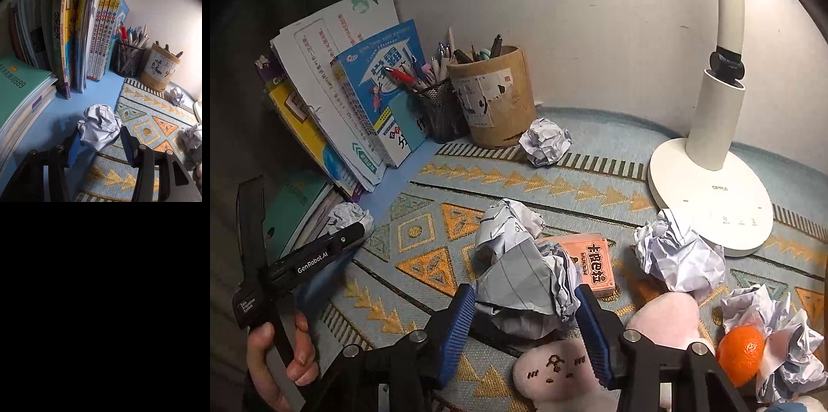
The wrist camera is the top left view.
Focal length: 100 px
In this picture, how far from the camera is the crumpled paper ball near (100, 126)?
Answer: 10.2 centimetres
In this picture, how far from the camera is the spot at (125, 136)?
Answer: 9.4 centimetres
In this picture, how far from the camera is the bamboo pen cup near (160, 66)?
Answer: 19.6 centimetres
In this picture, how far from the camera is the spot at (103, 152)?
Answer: 12.2 centimetres
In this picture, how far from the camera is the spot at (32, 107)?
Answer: 12.0 centimetres
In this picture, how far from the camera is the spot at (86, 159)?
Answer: 11.1 centimetres
